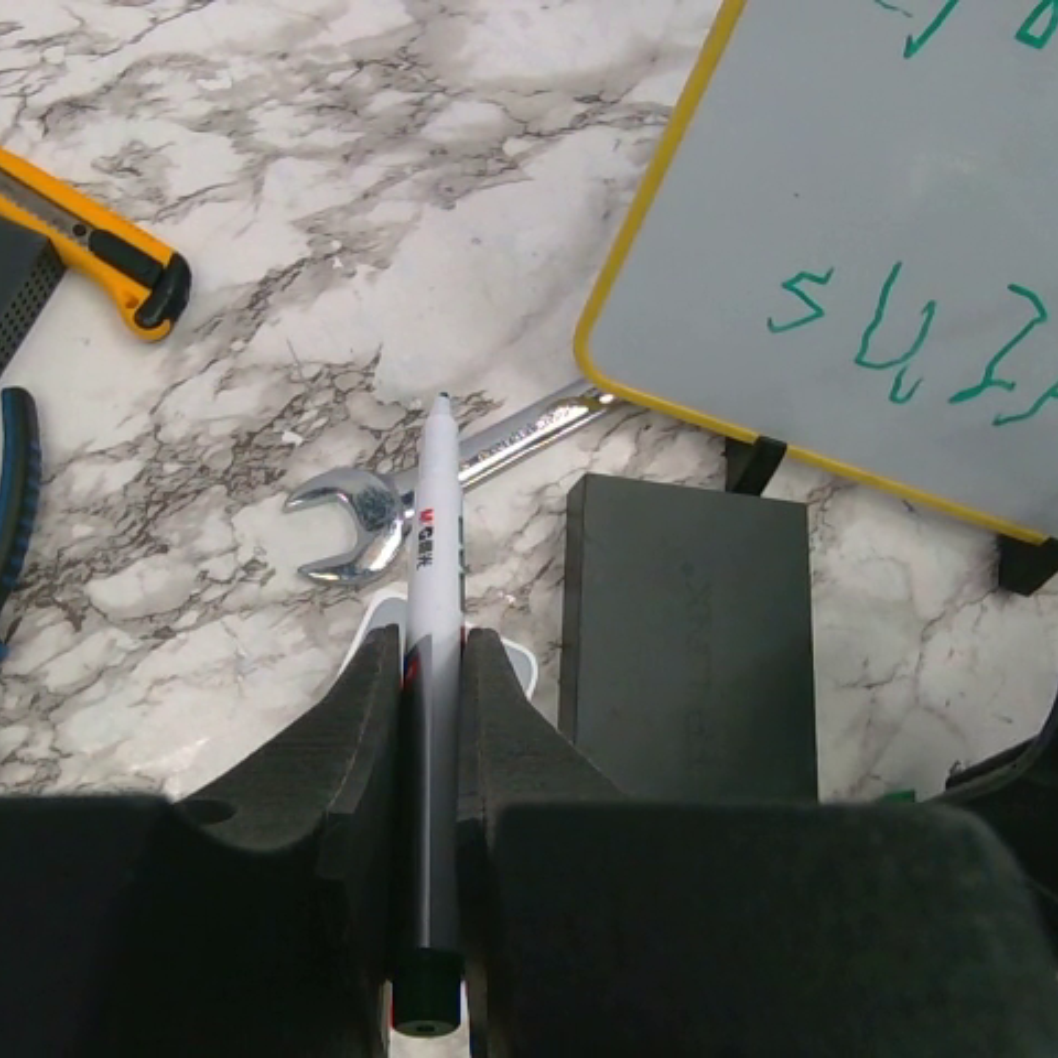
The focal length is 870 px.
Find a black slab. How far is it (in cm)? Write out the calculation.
Position in the image: (679, 631)
Edges: (563, 639), (812, 639)
Size in the image = 812 − 563 = 249 px
True size ≈ 10.3 cm
Depth = focal length × true size / size in the image = 870 × 10.3 / 249 = 36.0 cm
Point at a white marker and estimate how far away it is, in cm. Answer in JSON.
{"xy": [430, 552], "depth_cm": 16.1}
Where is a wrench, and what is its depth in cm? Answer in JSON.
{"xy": [360, 516], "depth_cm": 34.8}
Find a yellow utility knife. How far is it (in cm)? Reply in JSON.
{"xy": [51, 208], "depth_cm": 35.2}
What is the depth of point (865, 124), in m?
0.27
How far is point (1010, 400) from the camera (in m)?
0.34
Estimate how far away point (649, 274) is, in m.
0.33
